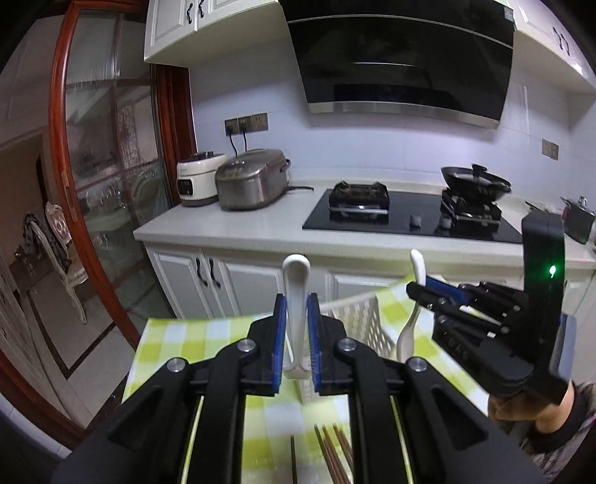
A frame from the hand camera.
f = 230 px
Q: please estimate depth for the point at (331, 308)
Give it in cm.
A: 32.1
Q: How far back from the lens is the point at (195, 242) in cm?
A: 75.0
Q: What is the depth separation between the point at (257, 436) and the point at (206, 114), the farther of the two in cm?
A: 85.1
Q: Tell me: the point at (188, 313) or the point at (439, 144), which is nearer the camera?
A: point at (439, 144)
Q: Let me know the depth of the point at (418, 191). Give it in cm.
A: 97.9
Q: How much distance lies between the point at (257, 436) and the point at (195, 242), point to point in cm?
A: 64.9
